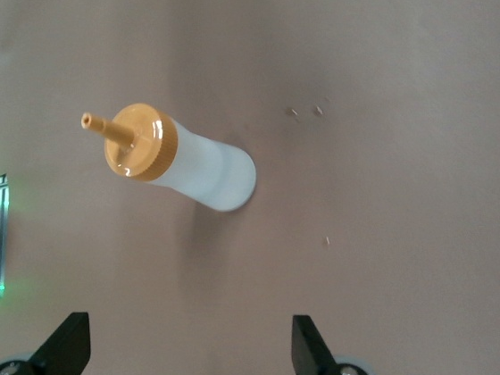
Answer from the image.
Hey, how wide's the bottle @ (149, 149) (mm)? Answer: 51 millimeters
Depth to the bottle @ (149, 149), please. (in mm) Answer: 236 millimeters
